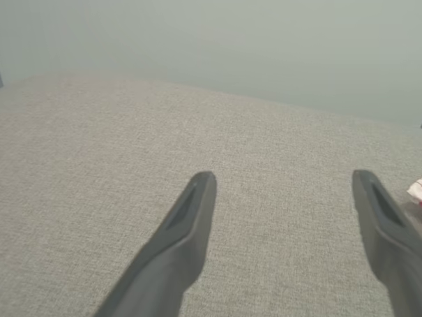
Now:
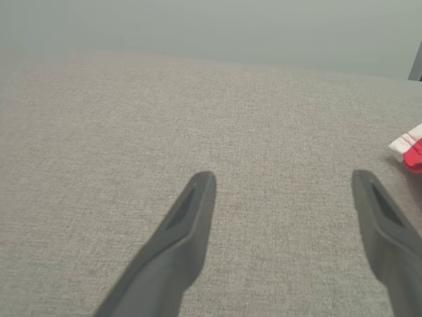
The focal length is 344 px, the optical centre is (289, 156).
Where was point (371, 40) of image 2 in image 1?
[388, 86]
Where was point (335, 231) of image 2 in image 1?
[350, 267]
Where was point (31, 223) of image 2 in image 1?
[85, 234]
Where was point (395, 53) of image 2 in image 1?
[411, 100]
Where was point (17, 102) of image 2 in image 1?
[71, 122]
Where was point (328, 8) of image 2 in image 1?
[351, 54]
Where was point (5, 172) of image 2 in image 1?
[63, 186]
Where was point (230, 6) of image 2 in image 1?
[260, 45]
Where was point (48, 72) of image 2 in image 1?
[98, 96]
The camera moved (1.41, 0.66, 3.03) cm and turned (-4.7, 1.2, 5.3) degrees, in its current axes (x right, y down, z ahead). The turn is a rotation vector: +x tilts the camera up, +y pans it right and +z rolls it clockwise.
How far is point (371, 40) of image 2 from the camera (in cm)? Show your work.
Same point in image 1: (388, 86)
Lens distortion: small
With the camera's turn undone = (388, 86) rotated by (4.7, -1.2, -5.3) degrees = (374, 48)
Disparity in y = 48 - 40 = 8 px, too small to triangulate
Depth by eye ~ 67.0 cm
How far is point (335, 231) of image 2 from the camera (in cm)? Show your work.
Same point in image 1: (350, 267)
Lens distortion: small
With the camera's turn undone = (350, 267) rotated by (4.7, -1.2, -5.3) degrees = (350, 231)
Disparity in x = 350 - 335 = 15 px
Pixels from centre = 350 - 289 = 61 px
Depth = (focal length * move right - pixels from centre * move ahead) / disparity = (344 * 1.41 - 61 * 3.03) / 15 = (485.04 - 184.83) / 15 = 300.21 / 15 = 20.0 cm
